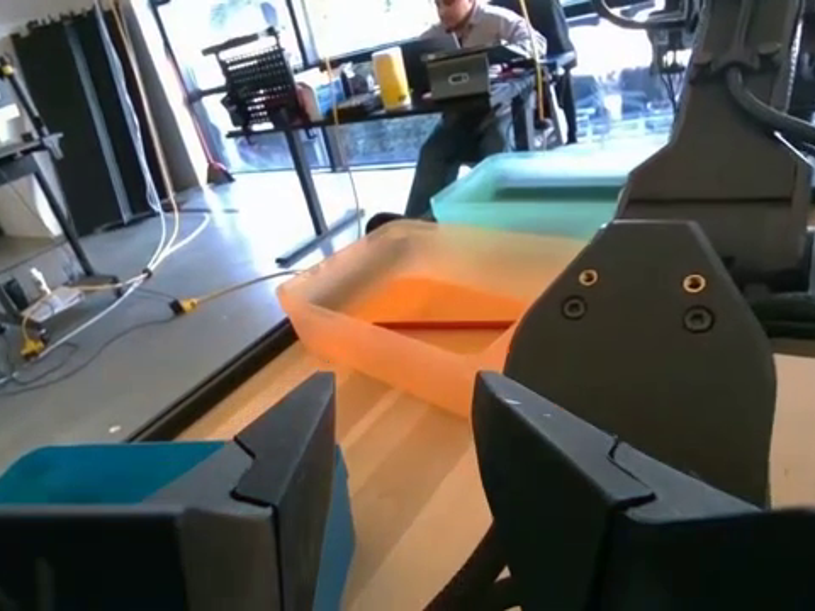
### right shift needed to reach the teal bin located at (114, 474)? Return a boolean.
false

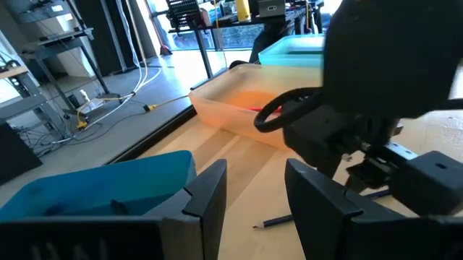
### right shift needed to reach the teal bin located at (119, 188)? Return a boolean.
false

